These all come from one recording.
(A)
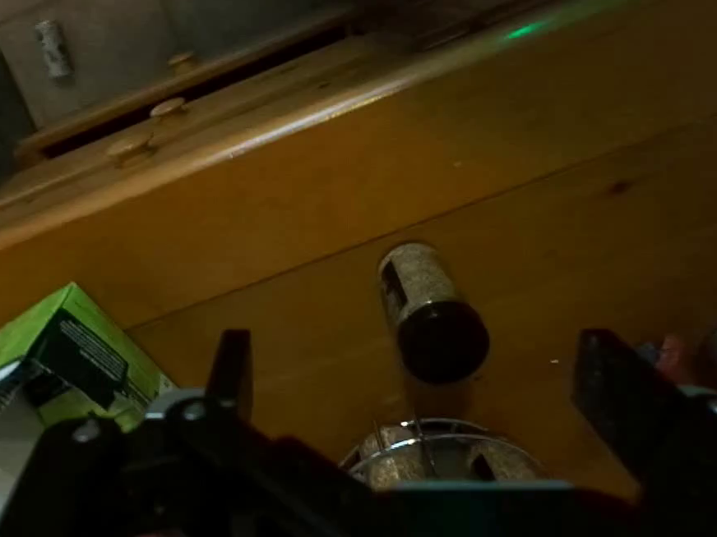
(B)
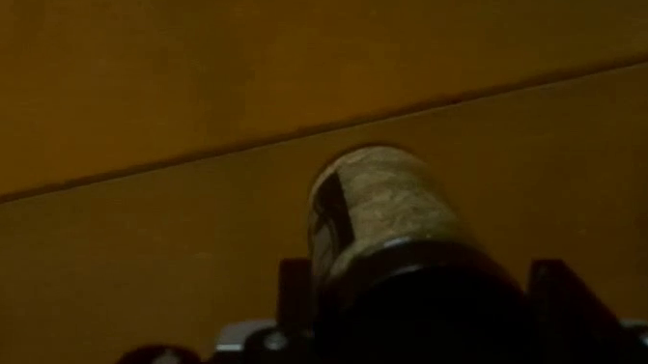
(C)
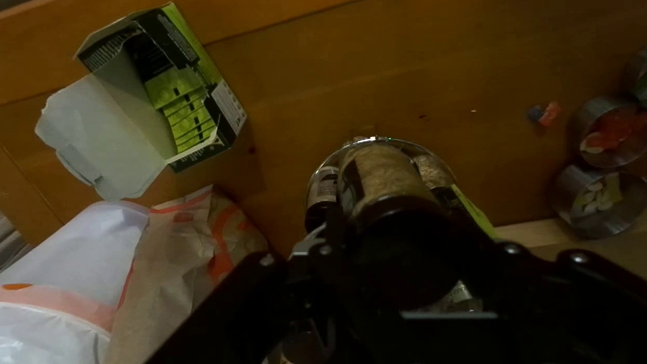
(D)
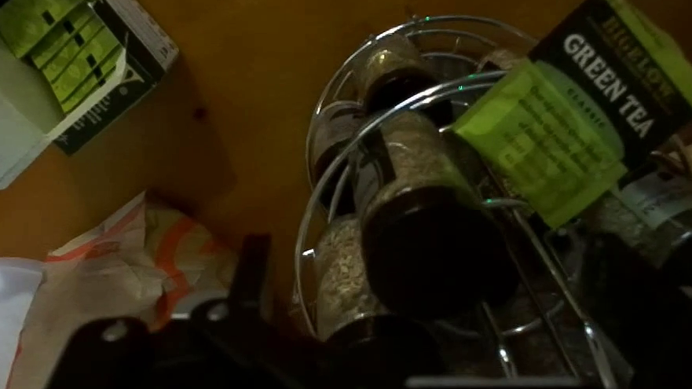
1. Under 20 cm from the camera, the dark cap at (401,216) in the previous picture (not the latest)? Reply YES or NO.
YES.
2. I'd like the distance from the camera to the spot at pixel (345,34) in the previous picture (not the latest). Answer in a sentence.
The spot at pixel (345,34) in the previous picture (not the latest) lies at roughly 38.8 cm from the camera.
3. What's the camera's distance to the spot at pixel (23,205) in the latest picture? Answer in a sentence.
The spot at pixel (23,205) in the latest picture appears at a camera distance of 42.5 cm.
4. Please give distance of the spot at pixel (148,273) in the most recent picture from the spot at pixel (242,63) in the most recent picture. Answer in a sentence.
Going straight from the spot at pixel (148,273) in the most recent picture to the spot at pixel (242,63) in the most recent picture covers 15.1 cm.
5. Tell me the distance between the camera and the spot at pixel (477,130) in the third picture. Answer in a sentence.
From the lens, the spot at pixel (477,130) in the third picture is about 42.8 cm away.
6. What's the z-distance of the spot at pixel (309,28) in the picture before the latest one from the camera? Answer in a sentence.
Measured from the camera, the spot at pixel (309,28) in the picture before the latest one is 38.7 cm away.
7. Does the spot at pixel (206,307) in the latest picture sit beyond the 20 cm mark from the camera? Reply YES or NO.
NO.
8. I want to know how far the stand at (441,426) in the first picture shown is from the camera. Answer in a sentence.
The camera is separated from the stand at (441,426) in the first picture shown by 44.5 cm.
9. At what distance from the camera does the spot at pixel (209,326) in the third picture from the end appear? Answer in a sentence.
The spot at pixel (209,326) in the third picture from the end appears at a camera distance of 24.0 cm.
